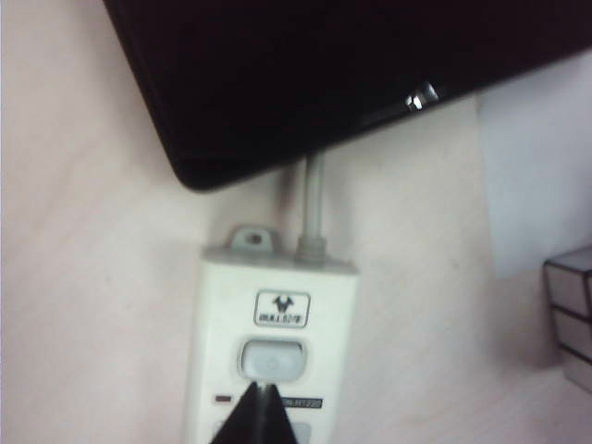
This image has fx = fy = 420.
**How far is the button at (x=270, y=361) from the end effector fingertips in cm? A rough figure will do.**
About 5 centimeters.

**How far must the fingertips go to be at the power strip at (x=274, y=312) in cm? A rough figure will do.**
About 5 centimeters.

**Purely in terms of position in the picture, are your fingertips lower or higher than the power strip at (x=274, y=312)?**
Lower.

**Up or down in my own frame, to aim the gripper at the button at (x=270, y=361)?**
Down.

